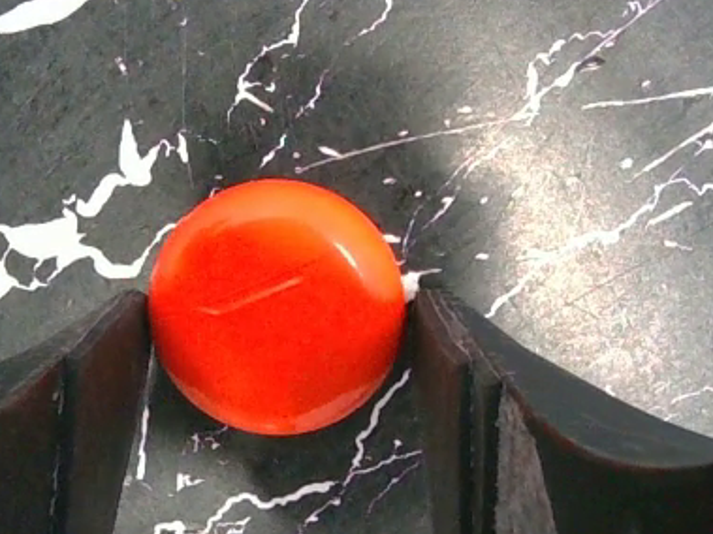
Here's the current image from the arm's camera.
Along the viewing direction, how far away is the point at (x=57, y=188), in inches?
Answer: 6.1 inches
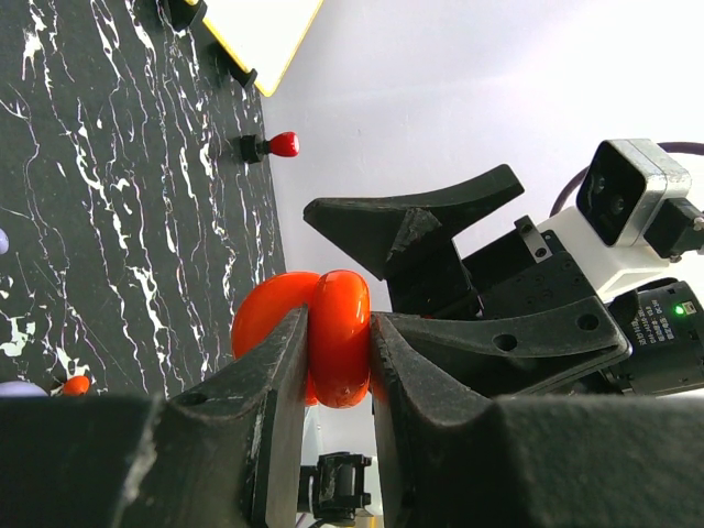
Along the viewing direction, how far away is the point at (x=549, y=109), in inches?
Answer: 26.8 inches
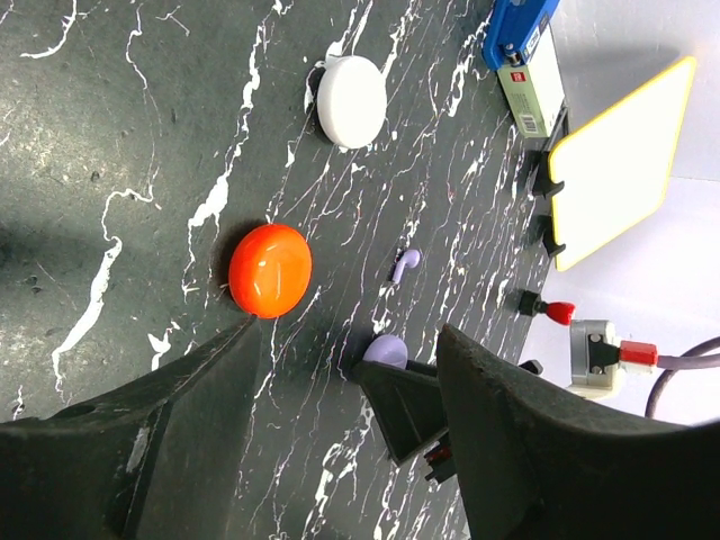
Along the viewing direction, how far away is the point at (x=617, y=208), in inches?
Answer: 27.1 inches
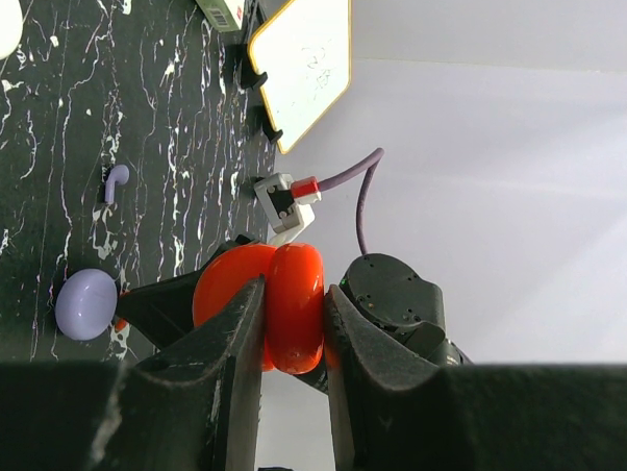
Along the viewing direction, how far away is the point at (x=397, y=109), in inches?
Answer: 33.8 inches
